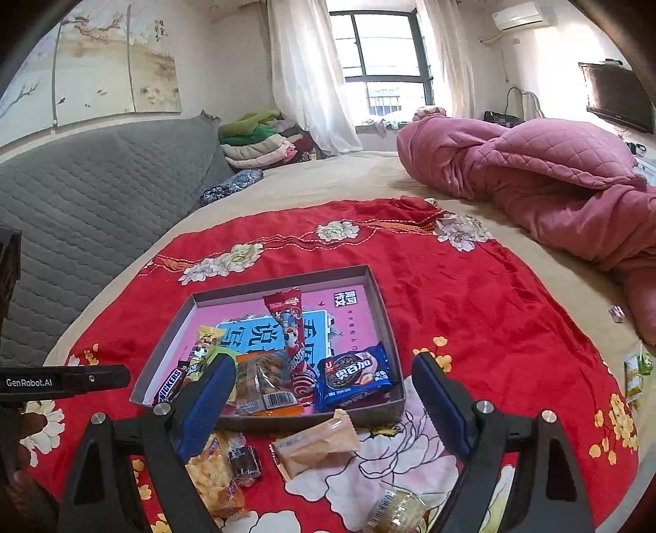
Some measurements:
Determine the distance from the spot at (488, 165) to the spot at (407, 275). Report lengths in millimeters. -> 454 millimetres
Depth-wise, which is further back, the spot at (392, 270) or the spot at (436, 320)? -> the spot at (392, 270)
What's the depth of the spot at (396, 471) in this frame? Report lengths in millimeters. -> 153 millimetres
